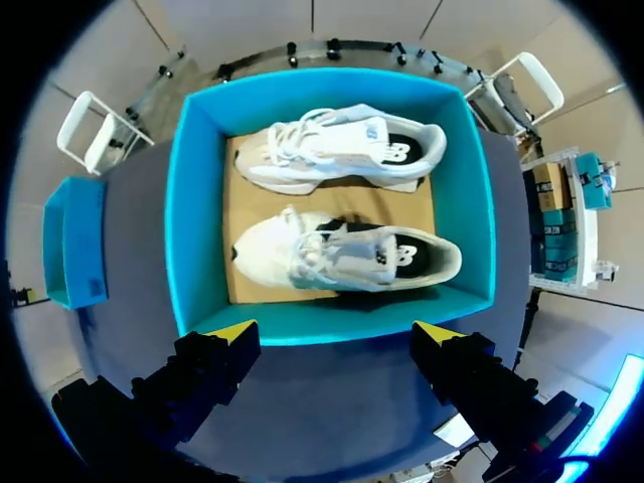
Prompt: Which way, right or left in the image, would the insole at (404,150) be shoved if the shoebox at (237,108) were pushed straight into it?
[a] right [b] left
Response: a

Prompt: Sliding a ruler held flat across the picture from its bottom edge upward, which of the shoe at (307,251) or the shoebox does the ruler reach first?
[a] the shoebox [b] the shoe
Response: b

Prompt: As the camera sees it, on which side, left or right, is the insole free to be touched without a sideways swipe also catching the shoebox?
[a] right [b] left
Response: a

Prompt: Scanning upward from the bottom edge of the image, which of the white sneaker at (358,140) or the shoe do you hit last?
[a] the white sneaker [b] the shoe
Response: a

